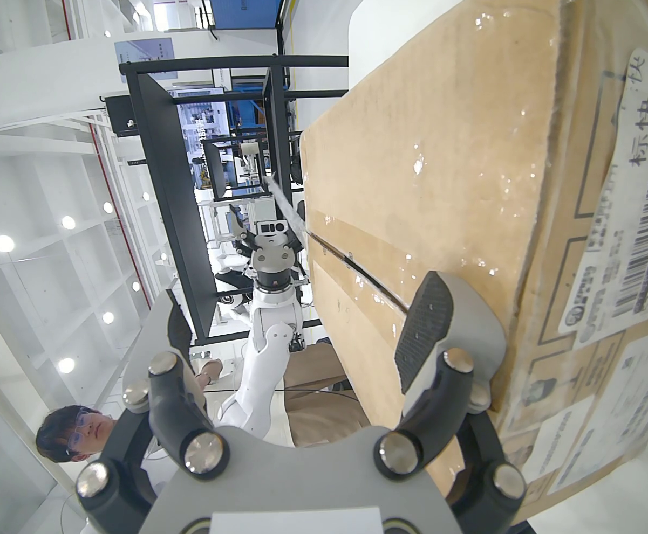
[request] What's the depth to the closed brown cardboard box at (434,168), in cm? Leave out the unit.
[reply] 9.4
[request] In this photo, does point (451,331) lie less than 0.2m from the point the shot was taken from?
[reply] yes
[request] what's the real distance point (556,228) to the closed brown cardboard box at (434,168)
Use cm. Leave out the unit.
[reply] 4.4
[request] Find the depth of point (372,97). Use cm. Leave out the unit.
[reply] 12.8
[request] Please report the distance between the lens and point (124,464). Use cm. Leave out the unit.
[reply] 6.0
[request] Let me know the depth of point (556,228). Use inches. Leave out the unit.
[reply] 2.5
